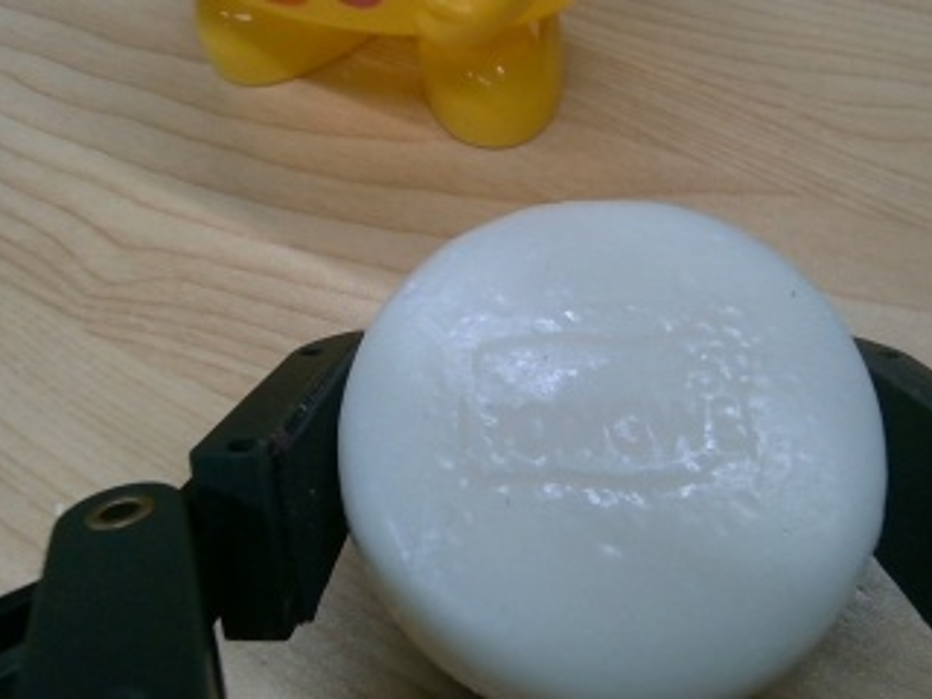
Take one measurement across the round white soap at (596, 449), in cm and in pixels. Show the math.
True size ≈ 6.0 cm
Edges: (342, 449), (881, 449)
Apparent size = 881 - 342 = 539 px
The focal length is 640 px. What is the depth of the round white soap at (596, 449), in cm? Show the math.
Distance from the camera = focal length × true size / apparent size = 640 × 6.0 / 539 = 7.1 cm
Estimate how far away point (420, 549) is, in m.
0.065
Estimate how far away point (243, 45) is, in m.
0.143
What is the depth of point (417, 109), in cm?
14.5
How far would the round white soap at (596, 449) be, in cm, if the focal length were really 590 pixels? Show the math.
Distance from the camera = focal length × true size / apparent size = 590 × 6.0 / 539 = 6.6 cm
